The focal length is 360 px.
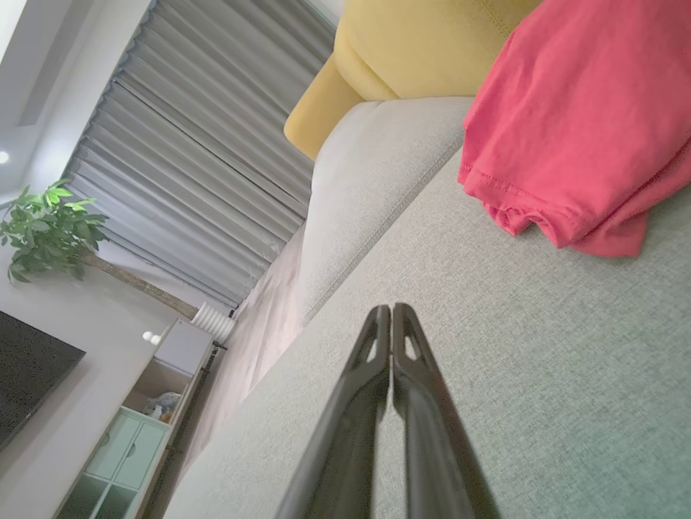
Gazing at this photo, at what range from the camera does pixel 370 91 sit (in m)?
1.83

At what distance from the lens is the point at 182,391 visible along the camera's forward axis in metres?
2.74

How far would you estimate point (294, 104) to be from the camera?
346.1 centimetres

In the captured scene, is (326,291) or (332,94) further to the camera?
(332,94)

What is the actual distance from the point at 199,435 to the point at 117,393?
2.598ft

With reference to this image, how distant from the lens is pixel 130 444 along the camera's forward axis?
205.7cm

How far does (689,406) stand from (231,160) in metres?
3.85

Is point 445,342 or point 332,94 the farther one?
point 332,94

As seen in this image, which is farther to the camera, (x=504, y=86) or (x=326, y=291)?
(x=326, y=291)

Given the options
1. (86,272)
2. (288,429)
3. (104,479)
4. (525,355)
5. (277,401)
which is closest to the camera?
(525,355)

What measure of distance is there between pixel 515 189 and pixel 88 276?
151.12 inches

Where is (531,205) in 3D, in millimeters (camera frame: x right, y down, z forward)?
(108, -32, 198)

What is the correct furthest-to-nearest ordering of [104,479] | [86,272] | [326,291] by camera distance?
[86,272] > [104,479] > [326,291]

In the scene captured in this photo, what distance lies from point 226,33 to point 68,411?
309.8 centimetres

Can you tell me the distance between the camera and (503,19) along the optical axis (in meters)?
0.47

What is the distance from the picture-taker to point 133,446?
2054mm

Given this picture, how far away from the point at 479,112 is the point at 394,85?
121.4 centimetres

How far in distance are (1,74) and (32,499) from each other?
108.57 inches

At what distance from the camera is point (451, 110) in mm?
627

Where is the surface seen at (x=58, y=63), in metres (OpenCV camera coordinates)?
(-2.288, -1.562, 3.125)

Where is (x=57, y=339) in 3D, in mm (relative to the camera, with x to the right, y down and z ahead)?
(-1958, 546, 2561)

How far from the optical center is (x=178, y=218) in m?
3.83

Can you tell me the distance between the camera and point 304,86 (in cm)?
340.7
